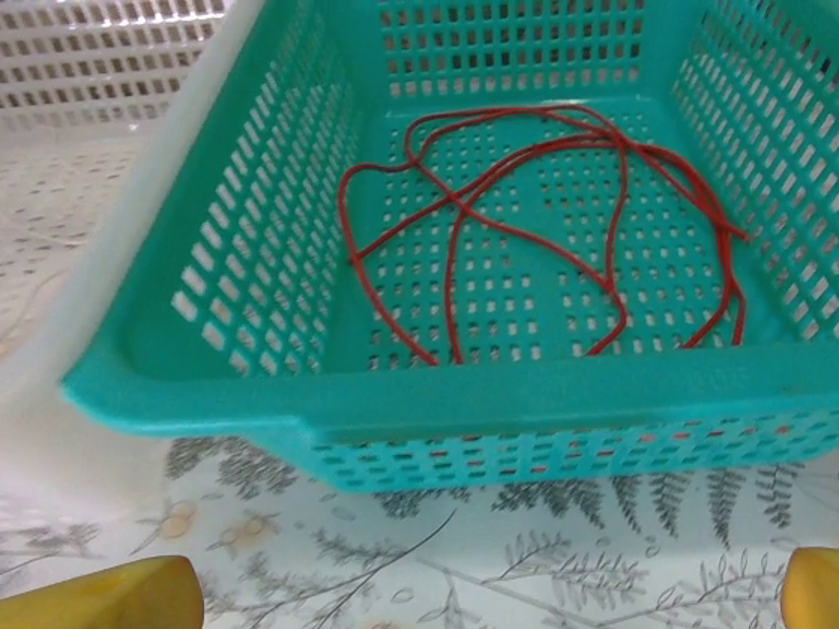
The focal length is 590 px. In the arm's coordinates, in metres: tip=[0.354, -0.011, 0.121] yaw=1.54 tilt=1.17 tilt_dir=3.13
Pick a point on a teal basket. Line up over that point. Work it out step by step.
Teal basket: pixel (818, 120)
Spot straight below the gripper: below the picture
Error right in the picture ≈ 0.138 m
Error up in the picture ≈ 0.198 m
Picture right, in the arm's axes = (cos(yaw), sin(yaw)) = (cos(1.54), sin(1.54)) = (0.031, 1.000)
Picture up, in the arm's axes = (-sin(yaw), cos(yaw)) = (-1.000, 0.031)
Move = error right × picture right + error up × picture up = 0.138 × (0.031, 1.000) + 0.198 × (-1.000, 0.031) = (-0.194, 0.144) m
New position = tip + move = (0.354, -0.011) + (-0.194, 0.144) = (0.160, 0.133) m
Length of the move = √((-0.194)² + 0.144²) = 0.242 m
Lined up before the move (within 0.02 m)? 0.242 ≥ 0.02, so no
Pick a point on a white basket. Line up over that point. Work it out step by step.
White basket: pixel (92, 68)
Spot straight below the gripper: below the picture
Error right in the picture ≈ -0.245 m
Error up in the picture ≈ 0.345 m
Picture right, in the arm's axes = (cos(yaw), sin(yaw)) = (cos(1.54), sin(1.54)) = (0.031, 1.000)
Picture up, in the arm's axes = (-sin(yaw), cos(yaw)) = (-1.000, 0.031)
Move = error right × picture right + error up × picture up = -0.245 × (0.031, 1.000) + 0.345 × (-1.000, 0.031) = (-0.353, -0.234) m
New position = tip + move = (0.354, -0.011) + (-0.353, -0.234) = (0.001, -0.245) m
Length of the move = √((-0.353)² + (-0.234)²) = 0.424 m
Lined up before the move (within 0.02 m)? 0.424 ≥ 0.02, so no
